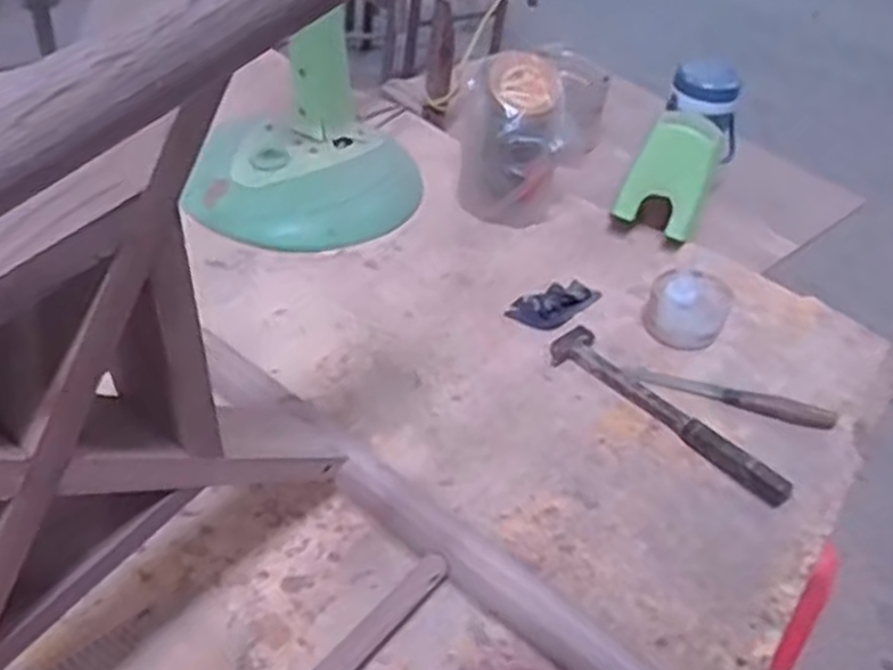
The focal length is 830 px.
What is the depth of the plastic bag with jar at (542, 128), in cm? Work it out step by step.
Endpoints: (521, 50), (521, 226)
Physical size ≈ 22.3 cm
Apparent size = 226 − 50 = 176 px
Distance = focal length × physical size / apparent size = 830 × 22.3 / 176 = 105.2 cm
